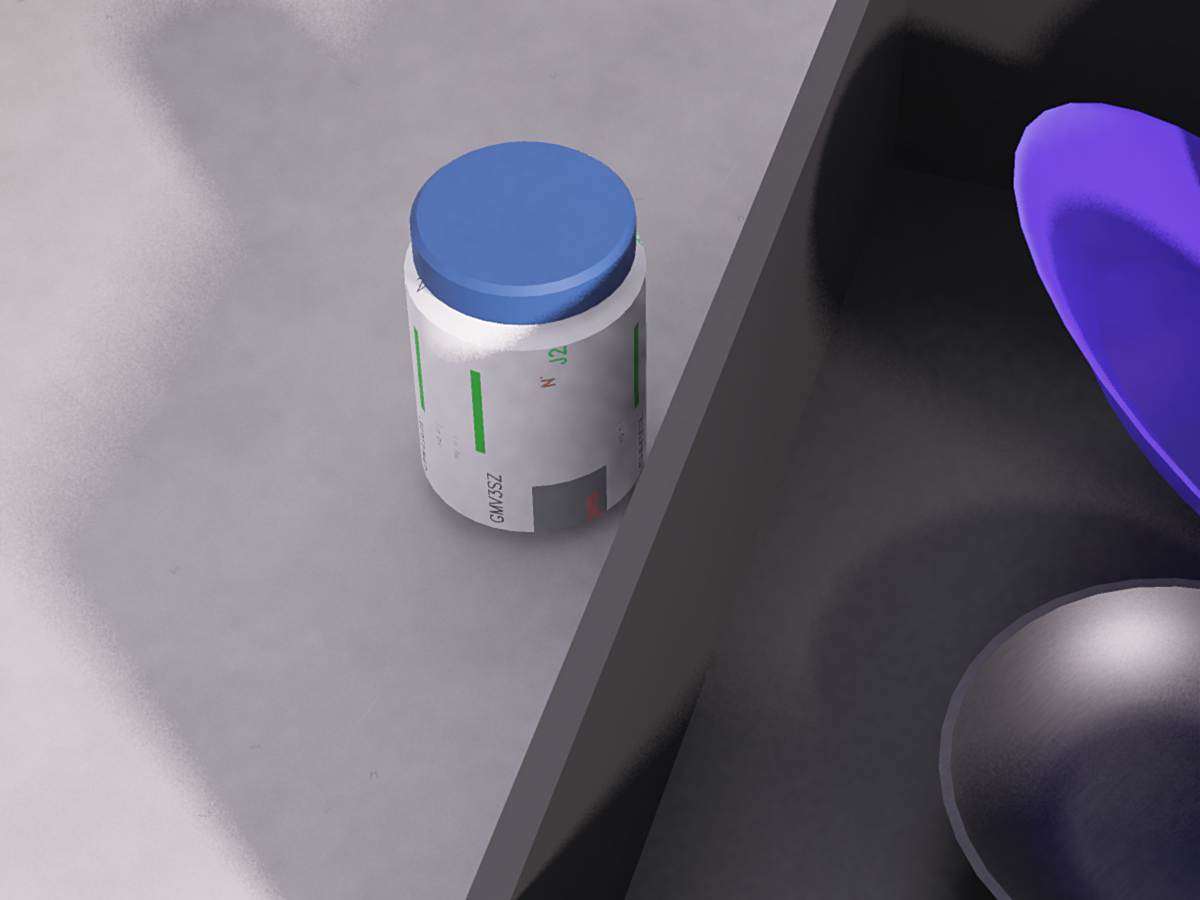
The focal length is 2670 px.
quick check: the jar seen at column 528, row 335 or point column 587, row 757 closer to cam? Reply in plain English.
Point column 587, row 757, by the look of it.
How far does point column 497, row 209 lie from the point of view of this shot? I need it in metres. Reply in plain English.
Roughly 0.736 m from the viewpoint.
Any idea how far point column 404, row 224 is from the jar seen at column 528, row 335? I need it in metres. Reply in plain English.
I get 0.167 m.
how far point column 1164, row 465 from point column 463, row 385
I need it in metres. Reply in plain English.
Close to 0.199 m.
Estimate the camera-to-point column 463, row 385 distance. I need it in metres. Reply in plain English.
Looks like 0.744 m.
